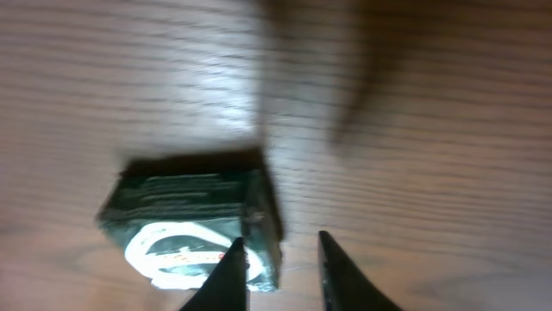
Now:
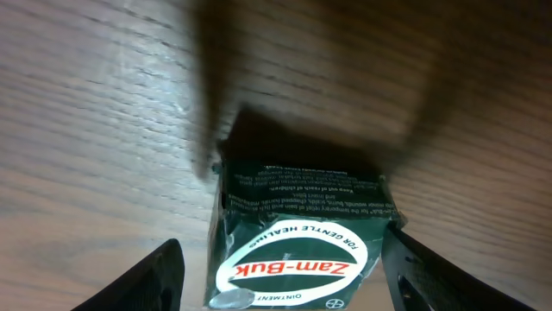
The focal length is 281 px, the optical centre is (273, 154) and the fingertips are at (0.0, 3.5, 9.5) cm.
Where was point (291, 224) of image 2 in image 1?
[156, 226]
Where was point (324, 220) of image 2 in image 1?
[183, 222]
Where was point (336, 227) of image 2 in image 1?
[194, 225]
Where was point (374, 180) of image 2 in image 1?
[241, 177]
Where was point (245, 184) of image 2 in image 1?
[126, 196]
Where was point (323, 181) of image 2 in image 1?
[186, 187]
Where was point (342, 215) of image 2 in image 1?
[189, 217]
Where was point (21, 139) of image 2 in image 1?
out of view
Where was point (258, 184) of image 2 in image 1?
[135, 195]
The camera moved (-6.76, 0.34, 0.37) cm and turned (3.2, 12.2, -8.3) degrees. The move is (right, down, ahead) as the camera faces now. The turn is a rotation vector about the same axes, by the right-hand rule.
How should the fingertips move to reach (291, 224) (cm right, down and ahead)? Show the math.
In image 1: (156, 226)
Lens distortion: small
Without the rotation = (156, 226) rotated by (-3.2, -12.2, 8.3) degrees = (63, 228)
Disparity in x = 63 - 291 = -228 px
Pixels from centre = 63 - 273 = -210 px
Depth = (focal length × move right - pixels from centre × move ahead) / disparity = (281 × (-6.76) - (-210) × 0.37) / (-228) = (-1899.56 - (-77.7)) / (-228) = -1821.86 / (-228) = 8.0 cm
Right of the camera = (x - centre x) × depth / focal length = (291 - 273) × 8.0 / 281 = 0.5 cm
Down from the camera = (y - centre y) × depth / focal length = (224 - 154) × 8.0 / 281 = 2.0 cm
From the fingertips = (right, down, depth) - fingertips = (0.5, 2.0, 8.0) - (0.0, 3.5, 9.5) = (0.5, -1.5, -1.5) cm
Between the fingers? no
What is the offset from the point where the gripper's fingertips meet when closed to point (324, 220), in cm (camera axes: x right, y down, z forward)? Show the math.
In image 1: (183, 222)
Lens distortion: small
Without the rotation = (183, 222) rotated by (-3.2, -12.2, 8.3) degrees = (98, 227)
Disparity in x = 98 - 324 = -226 px
Pixels from centre = 98 - 273 = -175 px
Depth = (focal length × move right - pixels from centre × move ahead) / disparity = (281 × (-6.76) - (-175) × 0.37) / (-226) = (-1899.56 - (-64.75)) / (-226) = -1834.81 / (-226) = 8.1 cm
Right of the camera = (x - centre x) × depth / focal length = (324 - 273) × 8.1 / 281 = 1.5 cm
Down from the camera = (y - centre y) × depth / focal length = (220 - 154) × 8.1 / 281 = 1.9 cm
From the fingertips = (right, down, depth) - fingertips = (1.5, 1.9, 8.1) - (0.0, 3.5, 9.5) = (1.5, -1.6, -1.4) cm
Between the fingers? no
